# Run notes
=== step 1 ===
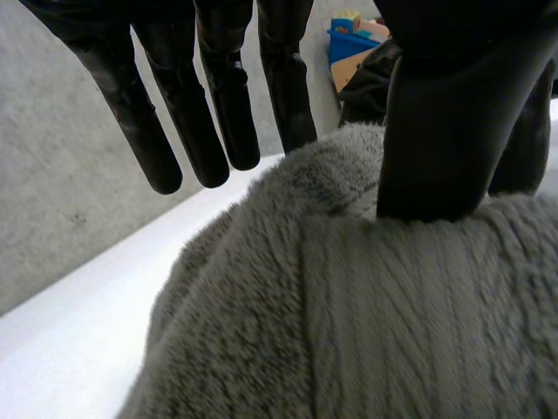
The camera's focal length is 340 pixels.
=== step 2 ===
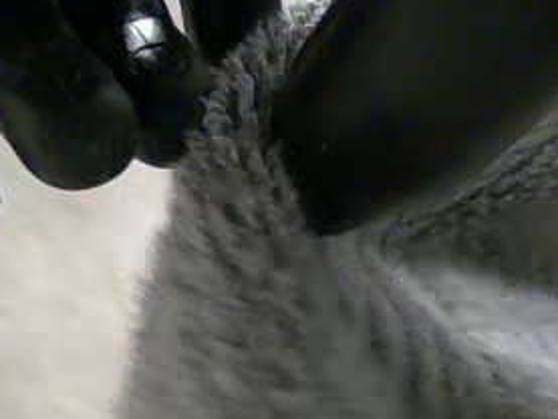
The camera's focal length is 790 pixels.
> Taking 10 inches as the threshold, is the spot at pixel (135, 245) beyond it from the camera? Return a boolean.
True
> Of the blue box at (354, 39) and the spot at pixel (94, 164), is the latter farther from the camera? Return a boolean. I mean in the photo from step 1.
False
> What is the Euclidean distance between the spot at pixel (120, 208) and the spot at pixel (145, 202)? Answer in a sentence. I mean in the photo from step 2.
The spot at pixel (120, 208) and the spot at pixel (145, 202) are 0.9 inches apart.
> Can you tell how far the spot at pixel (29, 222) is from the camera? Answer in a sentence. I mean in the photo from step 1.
The depth of the spot at pixel (29, 222) is 20.9 inches.
